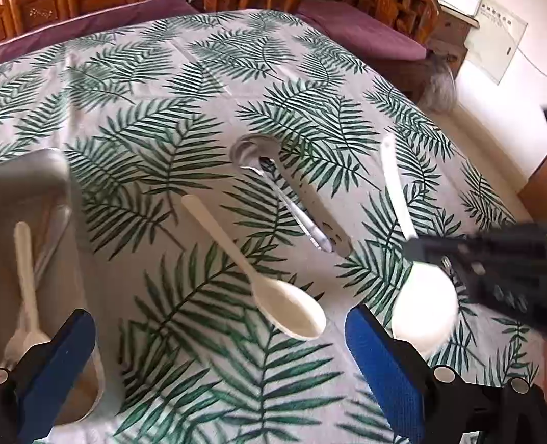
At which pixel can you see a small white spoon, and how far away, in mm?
(25, 263), 183 mm

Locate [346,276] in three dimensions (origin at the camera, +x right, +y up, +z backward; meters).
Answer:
(0.061, -0.044, -0.250)

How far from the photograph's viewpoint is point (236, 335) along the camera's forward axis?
0.206 meters

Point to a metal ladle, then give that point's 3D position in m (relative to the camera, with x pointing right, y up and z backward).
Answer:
[305,222], at (0.027, 0.000, -0.264)

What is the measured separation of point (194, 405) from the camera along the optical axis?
172 millimetres

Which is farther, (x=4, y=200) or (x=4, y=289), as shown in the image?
(x=4, y=200)

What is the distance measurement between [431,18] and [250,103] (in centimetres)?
110.6

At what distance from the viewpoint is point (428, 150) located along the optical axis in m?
0.385

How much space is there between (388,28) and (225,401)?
135.5 centimetres

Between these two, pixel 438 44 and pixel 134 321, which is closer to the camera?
pixel 134 321

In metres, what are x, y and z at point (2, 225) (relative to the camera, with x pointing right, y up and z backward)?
(-0.241, -0.003, -0.204)

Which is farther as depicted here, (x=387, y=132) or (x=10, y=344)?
(x=387, y=132)

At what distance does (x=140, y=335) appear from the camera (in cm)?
19.1

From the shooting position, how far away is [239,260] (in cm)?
23.9

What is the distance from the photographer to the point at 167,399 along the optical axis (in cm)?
17.0

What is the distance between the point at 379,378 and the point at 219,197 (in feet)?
0.694

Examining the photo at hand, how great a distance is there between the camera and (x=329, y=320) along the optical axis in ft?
0.740

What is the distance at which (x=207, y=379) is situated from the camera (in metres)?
0.184

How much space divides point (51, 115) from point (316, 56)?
428mm
